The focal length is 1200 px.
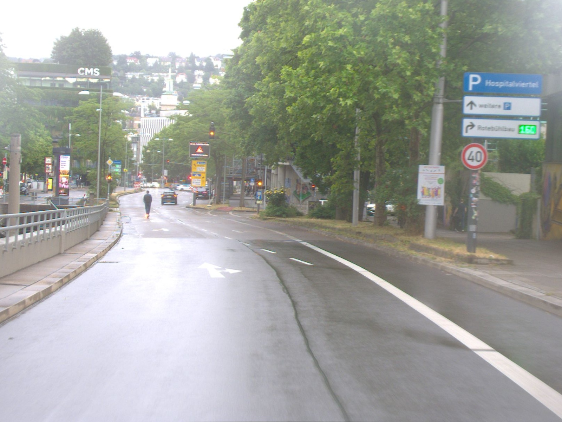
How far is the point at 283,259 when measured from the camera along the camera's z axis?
92.9 feet

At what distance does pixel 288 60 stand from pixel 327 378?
102ft

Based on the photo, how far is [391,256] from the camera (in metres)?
31.2

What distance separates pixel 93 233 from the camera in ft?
117

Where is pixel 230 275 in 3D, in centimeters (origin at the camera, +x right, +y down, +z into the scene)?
(-95, 120, 2279)

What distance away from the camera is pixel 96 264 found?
25054mm

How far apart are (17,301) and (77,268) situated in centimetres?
706

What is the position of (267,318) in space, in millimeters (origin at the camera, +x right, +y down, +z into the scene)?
(-162, 1323, 14899)

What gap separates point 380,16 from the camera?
3535cm

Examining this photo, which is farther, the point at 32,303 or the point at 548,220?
the point at 548,220

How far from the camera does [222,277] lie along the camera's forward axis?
2180 centimetres

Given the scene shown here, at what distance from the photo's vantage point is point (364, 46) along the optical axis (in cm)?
3556

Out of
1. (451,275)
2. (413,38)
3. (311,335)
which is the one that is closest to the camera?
(311,335)

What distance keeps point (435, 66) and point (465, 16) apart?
248cm

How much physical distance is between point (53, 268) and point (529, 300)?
8620 millimetres

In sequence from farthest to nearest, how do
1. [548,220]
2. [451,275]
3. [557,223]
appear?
[548,220] → [557,223] → [451,275]

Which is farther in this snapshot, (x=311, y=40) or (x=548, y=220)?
(x=548, y=220)

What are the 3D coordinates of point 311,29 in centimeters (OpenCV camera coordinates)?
(98, -576, 3844)

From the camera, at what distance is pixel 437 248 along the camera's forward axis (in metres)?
31.5

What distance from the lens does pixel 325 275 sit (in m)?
23.3

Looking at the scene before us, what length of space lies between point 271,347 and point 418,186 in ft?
86.0

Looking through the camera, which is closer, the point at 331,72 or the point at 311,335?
the point at 311,335

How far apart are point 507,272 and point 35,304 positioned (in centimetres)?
1064
